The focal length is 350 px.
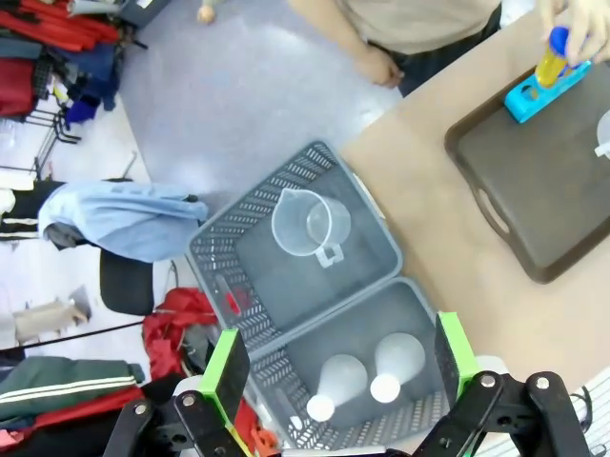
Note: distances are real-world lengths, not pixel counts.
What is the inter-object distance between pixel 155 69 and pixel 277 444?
243.3 centimetres

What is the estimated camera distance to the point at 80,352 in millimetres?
2343

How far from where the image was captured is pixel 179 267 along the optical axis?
1921 mm

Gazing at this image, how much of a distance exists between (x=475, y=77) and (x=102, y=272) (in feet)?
5.812

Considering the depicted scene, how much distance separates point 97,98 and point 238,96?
152.9 cm

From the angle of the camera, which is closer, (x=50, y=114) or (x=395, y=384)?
(x=395, y=384)

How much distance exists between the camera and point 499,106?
47.3cm

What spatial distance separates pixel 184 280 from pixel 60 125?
2.027 m

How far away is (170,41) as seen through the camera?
6.599ft

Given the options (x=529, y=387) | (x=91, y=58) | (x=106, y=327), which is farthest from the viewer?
(x=106, y=327)

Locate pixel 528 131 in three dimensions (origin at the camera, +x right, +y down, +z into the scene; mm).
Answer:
(355, -165, 462)

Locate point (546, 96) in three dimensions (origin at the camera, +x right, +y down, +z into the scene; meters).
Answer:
(0.365, -0.210, 0.410)

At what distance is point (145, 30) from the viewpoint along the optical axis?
212.2 cm

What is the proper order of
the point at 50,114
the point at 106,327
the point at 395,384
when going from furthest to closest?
1. the point at 50,114
2. the point at 106,327
3. the point at 395,384

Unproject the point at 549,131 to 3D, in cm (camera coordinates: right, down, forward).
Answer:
(39.0, -16.5, 44.6)

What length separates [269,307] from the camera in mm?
646

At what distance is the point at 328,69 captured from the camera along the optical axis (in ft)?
5.154

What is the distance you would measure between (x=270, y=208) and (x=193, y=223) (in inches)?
45.24

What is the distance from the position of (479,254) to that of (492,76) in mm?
300

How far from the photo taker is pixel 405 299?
1.802ft

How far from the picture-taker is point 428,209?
538 mm

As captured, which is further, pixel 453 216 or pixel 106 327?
pixel 106 327

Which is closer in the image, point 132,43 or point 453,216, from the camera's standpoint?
point 453,216
